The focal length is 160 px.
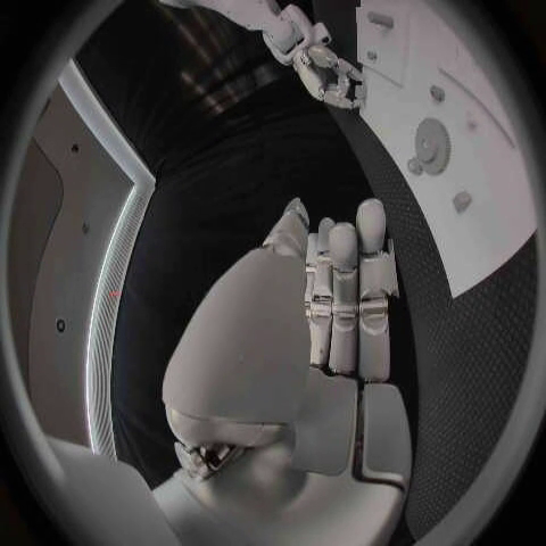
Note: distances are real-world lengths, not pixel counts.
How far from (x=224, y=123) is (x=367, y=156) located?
129.8 cm

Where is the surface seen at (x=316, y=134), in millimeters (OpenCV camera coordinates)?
(282, -748, 878)

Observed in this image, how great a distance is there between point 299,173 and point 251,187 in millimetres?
289

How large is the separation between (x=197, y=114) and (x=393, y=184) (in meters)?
1.47

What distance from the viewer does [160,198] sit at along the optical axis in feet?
4.07

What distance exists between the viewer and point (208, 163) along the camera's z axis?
44.68 inches

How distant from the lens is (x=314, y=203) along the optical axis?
0.72 meters

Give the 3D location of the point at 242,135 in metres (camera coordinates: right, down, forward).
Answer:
(-0.274, -0.928, 1.115)

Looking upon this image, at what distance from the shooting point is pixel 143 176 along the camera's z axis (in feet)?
4.12

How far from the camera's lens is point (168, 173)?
4.425 ft

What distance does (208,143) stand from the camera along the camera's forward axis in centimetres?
120.1

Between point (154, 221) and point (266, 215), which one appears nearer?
point (266, 215)

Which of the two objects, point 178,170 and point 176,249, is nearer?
point 176,249

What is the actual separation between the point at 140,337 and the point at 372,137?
4.556 ft

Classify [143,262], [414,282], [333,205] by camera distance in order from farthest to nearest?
[143,262] → [333,205] → [414,282]

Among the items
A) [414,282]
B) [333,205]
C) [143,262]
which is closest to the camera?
[414,282]

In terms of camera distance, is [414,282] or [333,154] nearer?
[414,282]

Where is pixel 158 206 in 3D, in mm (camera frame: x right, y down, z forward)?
(-1126, -512, 1208)

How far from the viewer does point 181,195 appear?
1112 mm

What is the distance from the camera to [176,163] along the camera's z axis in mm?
1297

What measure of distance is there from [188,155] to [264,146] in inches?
34.19

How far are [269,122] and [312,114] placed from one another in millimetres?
364

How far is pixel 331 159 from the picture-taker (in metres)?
0.78
